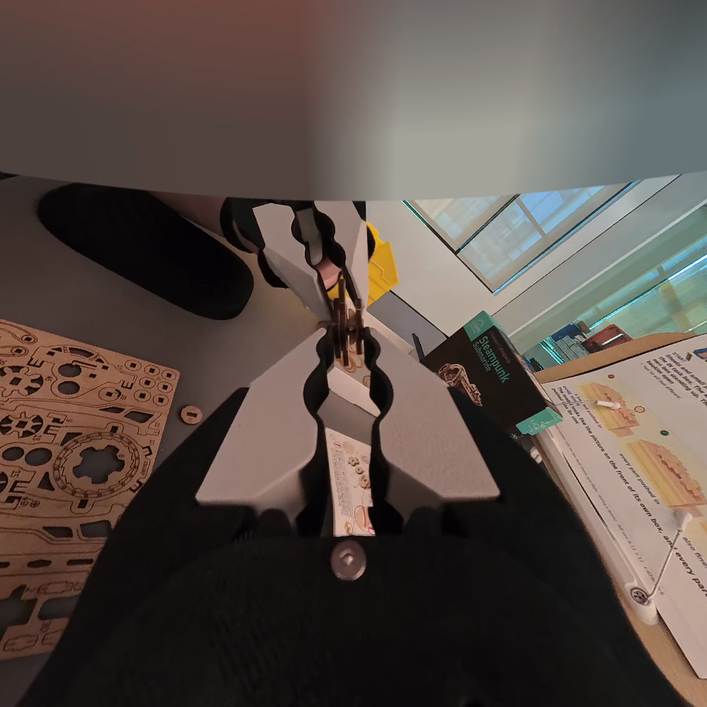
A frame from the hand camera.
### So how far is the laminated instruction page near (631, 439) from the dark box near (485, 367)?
My estimate is 6.7 in.

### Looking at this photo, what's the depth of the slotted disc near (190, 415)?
Roughly 9.2 in.

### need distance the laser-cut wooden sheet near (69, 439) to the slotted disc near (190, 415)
Somewhere around 2.8 in.

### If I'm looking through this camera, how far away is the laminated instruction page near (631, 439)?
13.1 in.

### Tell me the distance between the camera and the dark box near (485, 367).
It's 16.0 in away.

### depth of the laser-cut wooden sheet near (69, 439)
That's 6.9 in.

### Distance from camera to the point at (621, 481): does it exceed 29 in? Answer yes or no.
No.

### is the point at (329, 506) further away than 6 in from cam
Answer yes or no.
Yes.

